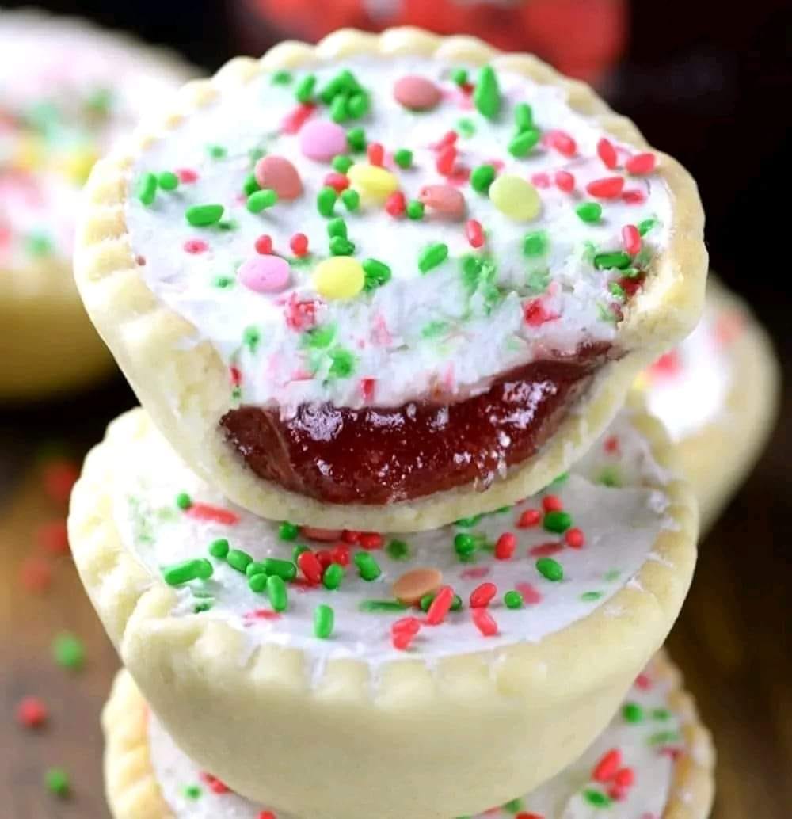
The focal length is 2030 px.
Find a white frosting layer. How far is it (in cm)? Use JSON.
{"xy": [367, 630], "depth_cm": 16.0}
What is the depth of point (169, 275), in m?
0.160
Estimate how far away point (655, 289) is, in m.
0.159
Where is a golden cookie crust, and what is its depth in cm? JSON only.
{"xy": [203, 371], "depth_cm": 15.5}
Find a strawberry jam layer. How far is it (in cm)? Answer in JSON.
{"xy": [413, 436], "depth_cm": 16.0}
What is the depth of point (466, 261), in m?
0.157
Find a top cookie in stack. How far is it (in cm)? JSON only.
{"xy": [386, 275], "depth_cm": 15.7}
